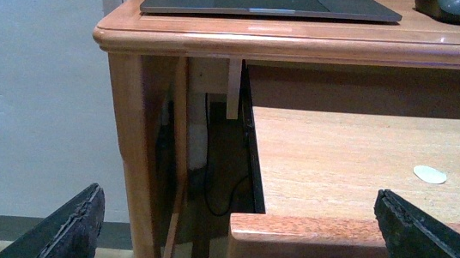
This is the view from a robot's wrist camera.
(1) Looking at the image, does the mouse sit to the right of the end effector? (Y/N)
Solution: Y
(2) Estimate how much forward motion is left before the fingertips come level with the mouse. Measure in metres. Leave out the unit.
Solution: 0.333
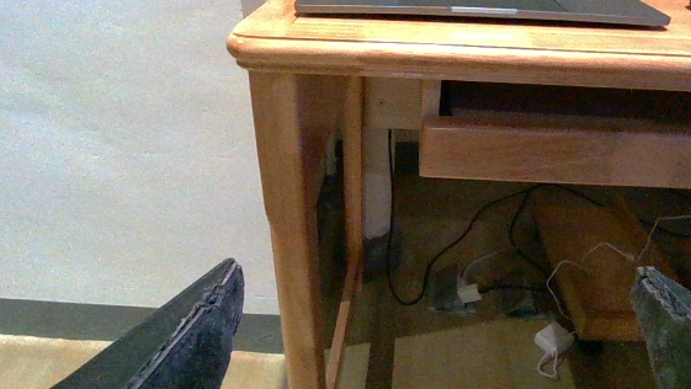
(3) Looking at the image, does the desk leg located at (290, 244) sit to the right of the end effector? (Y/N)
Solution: N
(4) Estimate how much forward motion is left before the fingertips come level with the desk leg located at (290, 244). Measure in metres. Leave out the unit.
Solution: 0.287
